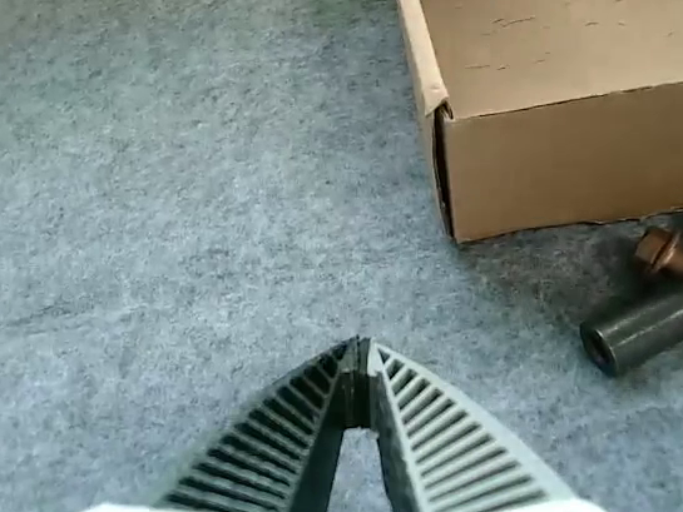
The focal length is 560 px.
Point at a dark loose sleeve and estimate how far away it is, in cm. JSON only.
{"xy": [648, 327], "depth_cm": 15.9}
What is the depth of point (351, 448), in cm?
17.0
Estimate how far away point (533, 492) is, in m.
0.082
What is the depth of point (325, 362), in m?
0.123
